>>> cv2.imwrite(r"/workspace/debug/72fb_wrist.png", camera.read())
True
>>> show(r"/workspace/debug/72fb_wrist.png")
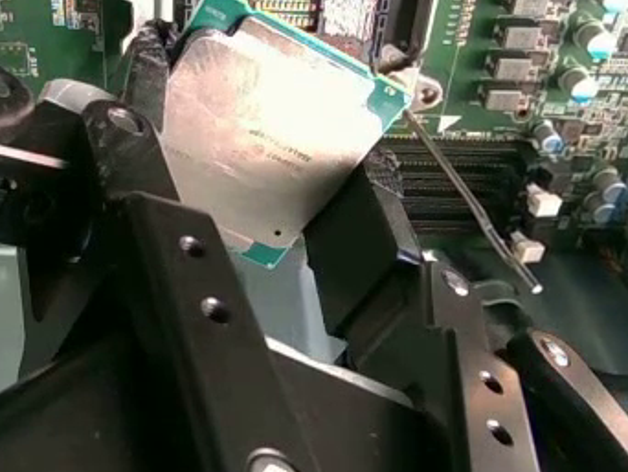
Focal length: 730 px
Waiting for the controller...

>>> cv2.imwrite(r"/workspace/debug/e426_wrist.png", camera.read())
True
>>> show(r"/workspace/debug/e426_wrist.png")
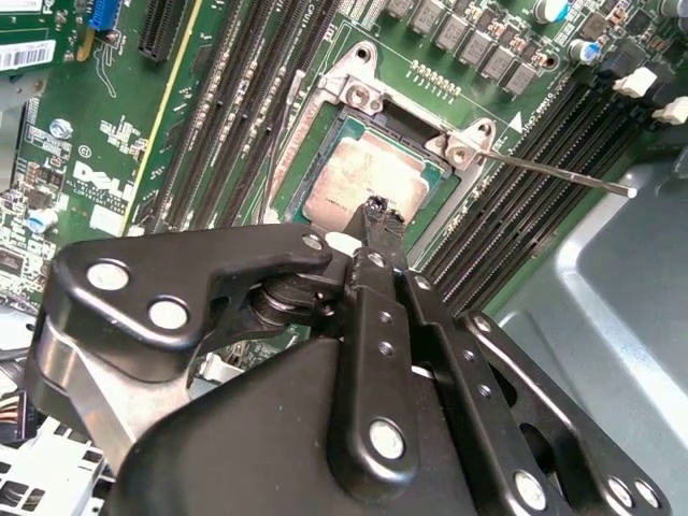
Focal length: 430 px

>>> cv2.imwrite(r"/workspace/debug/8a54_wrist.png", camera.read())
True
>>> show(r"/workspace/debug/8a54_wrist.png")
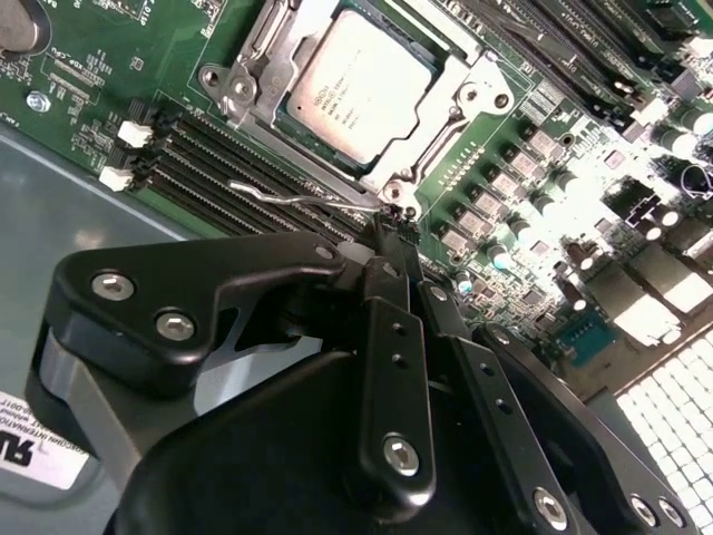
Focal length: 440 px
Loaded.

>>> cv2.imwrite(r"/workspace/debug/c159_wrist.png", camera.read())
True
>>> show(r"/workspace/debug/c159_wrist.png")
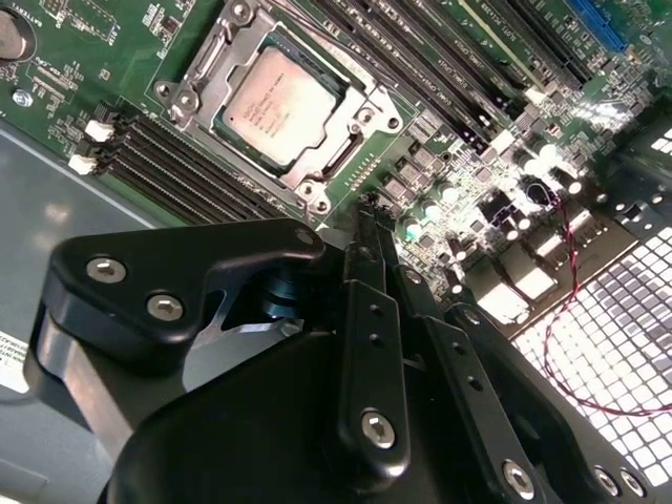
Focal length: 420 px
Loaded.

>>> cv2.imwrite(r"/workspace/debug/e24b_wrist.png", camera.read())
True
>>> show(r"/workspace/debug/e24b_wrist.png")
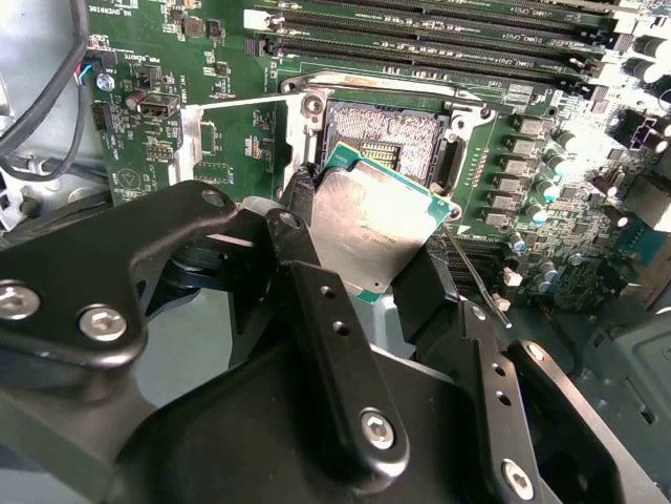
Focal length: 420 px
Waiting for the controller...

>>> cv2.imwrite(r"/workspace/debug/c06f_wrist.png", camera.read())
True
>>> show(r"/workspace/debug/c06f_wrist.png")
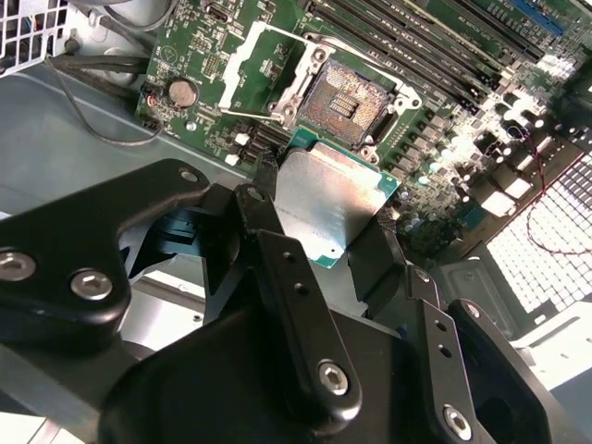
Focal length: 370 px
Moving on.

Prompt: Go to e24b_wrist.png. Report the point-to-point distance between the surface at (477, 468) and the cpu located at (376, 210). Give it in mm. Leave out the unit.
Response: 87

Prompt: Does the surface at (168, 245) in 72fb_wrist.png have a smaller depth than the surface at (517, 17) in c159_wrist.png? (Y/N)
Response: Y

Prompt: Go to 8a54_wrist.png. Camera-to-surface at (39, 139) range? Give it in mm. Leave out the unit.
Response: 178

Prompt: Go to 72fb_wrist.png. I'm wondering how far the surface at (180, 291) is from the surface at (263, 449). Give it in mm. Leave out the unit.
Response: 21

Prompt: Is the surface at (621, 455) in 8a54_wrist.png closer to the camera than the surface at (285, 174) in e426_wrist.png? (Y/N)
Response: Y

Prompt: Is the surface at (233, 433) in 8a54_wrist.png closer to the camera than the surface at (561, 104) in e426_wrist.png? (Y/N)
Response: Y

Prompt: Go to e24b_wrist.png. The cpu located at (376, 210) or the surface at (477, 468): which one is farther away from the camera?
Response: cpu located at (376, 210)

